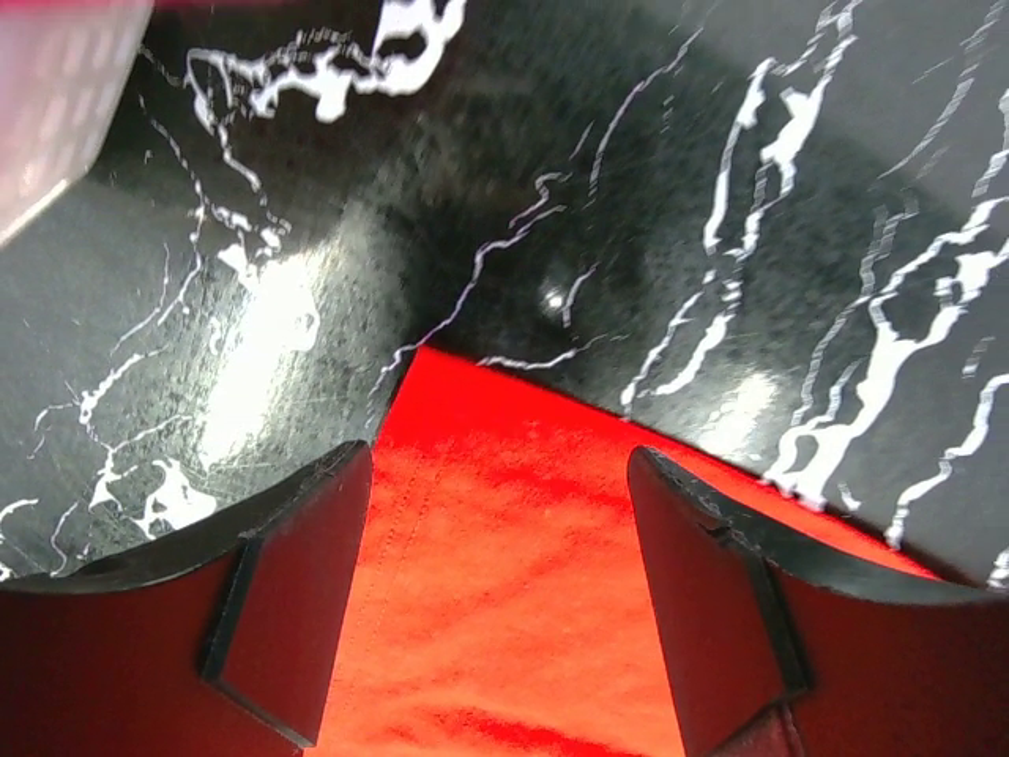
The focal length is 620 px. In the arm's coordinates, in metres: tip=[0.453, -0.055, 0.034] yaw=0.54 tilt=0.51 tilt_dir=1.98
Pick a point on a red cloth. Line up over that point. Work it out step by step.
Red cloth: pixel (498, 630)
Spot straight below the gripper: (494, 424)
Error right in the picture ≈ 0.002 m
Error up in the picture ≈ -0.073 m
Picture right, in the arm's axes = (cos(yaw), sin(yaw)) = (cos(0.54), sin(0.54)) = (0.858, 0.514)
Picture up, in the arm's axes = (-sin(yaw), cos(yaw)) = (-0.514, 0.858)
Move = error right · picture right + error up · picture up = 0.002 · (0.858, 0.514) + (-0.073) · (-0.514, 0.858) = (0.039, -0.062) m
New position = tip + move = (0.453, -0.055) + (0.039, -0.062) = (0.492, -0.117) m
Length of the move = √(0.039² + (-0.062)²) = 0.073 m
Lined up before the move (within 0.02 m)? 0.073 ≥ 0.02, so no
